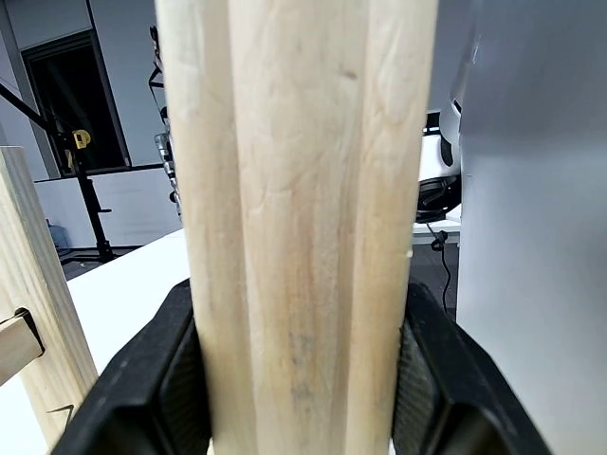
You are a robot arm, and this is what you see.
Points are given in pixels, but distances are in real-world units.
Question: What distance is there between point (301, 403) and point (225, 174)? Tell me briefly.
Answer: Straight-line distance, point (301, 403) to point (225, 174): 5 centimetres.

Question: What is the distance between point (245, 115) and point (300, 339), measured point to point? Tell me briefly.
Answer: The distance separating point (245, 115) and point (300, 339) is roughly 5 centimetres.

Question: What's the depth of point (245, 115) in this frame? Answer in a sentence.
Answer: From where the picture was taken, point (245, 115) is about 6 centimetres away.

